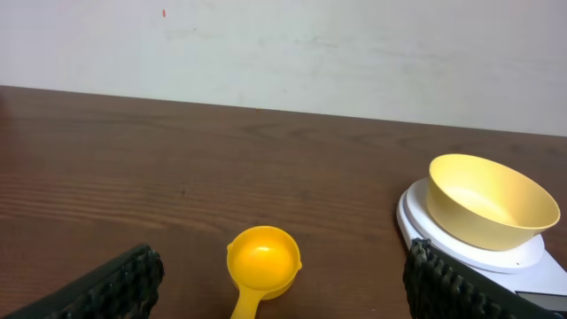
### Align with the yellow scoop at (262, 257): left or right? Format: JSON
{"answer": "left"}

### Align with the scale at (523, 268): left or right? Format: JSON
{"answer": "right"}

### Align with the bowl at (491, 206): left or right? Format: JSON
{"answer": "right"}

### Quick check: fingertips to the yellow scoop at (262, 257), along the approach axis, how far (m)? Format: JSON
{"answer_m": 0.140}

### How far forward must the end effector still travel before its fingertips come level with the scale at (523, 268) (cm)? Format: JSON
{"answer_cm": 13.1}

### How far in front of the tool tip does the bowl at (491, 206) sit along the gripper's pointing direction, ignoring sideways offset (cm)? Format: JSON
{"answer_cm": 20.4}

